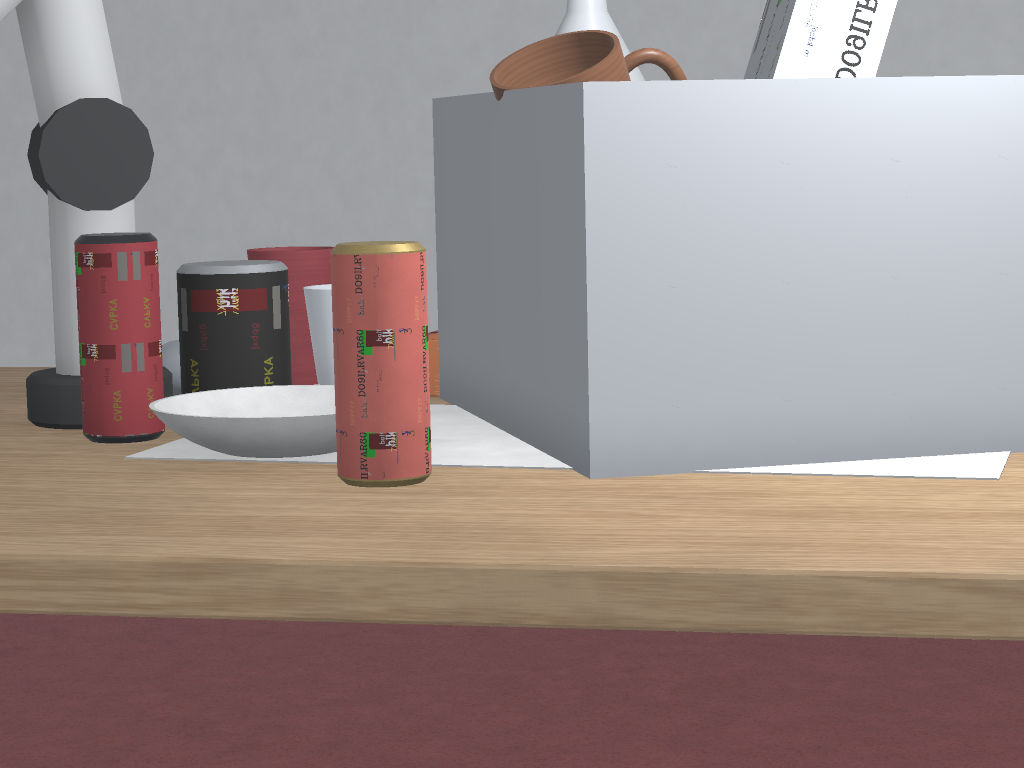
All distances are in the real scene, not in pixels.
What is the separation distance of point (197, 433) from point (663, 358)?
28.6cm

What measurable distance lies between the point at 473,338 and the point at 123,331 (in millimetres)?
242

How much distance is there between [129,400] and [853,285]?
47.2 centimetres

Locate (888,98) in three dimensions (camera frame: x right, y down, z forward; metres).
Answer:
(0.214, -0.162, 1.205)

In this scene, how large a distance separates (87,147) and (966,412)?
1.991 feet

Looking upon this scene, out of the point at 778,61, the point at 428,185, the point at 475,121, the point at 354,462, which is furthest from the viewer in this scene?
the point at 428,185

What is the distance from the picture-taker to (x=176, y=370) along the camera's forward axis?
1.599 metres

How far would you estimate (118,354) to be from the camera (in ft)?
4.461

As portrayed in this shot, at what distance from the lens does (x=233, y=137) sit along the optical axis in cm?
607.0

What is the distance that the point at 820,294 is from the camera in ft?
3.961

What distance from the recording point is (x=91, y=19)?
56.45 inches

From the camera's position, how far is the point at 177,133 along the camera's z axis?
6.170m

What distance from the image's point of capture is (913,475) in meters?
1.167

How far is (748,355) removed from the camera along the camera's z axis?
3.939 feet

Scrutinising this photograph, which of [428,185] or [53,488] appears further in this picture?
[428,185]

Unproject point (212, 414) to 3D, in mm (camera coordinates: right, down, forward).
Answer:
(-193, 20, 1364)

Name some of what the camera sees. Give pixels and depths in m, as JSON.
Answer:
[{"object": "can", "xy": [119, 336], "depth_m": 1.359}]
